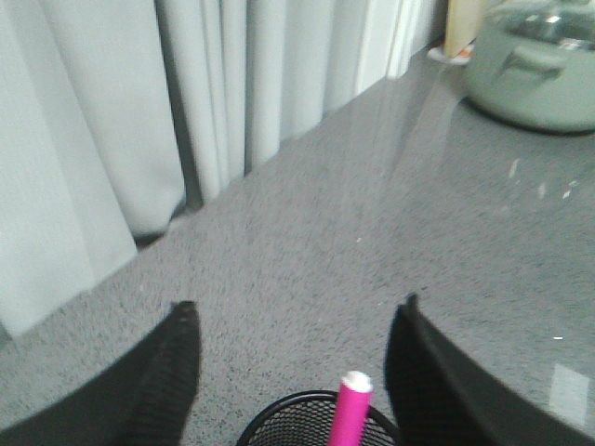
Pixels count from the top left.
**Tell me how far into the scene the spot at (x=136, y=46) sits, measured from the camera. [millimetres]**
The camera sees the spot at (x=136, y=46) at a depth of 402 mm.

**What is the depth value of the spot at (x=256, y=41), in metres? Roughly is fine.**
From where the picture was taken, the spot at (x=256, y=41) is about 0.54 m away.

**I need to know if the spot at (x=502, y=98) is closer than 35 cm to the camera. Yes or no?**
no

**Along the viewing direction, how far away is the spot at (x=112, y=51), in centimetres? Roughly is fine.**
From the viewpoint of this photo, the spot at (x=112, y=51) is 39 cm away.

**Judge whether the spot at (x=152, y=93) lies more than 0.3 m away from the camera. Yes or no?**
yes

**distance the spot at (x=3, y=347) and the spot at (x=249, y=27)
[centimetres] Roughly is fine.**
The actual distance between the spot at (x=3, y=347) and the spot at (x=249, y=27) is close to 40 cm.

